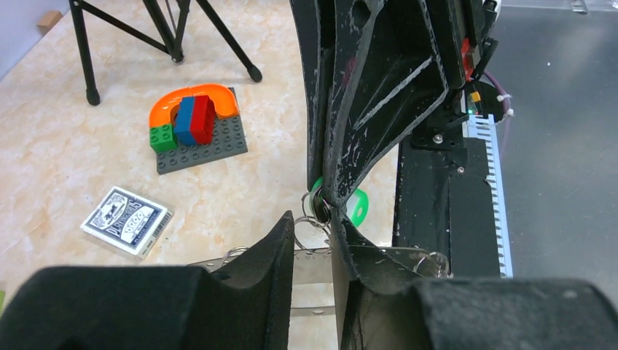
dist the orange arch located at column 166, row 111 to the tripod located at column 168, row 30 in inches? Reply in plain English. Around 5.8 inches.
Could you check if the playing-card box located at column 126, row 220 is closer to the camera than 7 inches? no
how far is it the spot at column 439, row 145 to the grey studded baseplate located at column 218, row 146
In inches, please. Reply in plain English. Approximately 12.1 inches.
In this picture, how far from the camera is the orange arch located at column 166, row 111 in inches? Reply in plain English. Its depth is about 18.1 inches.
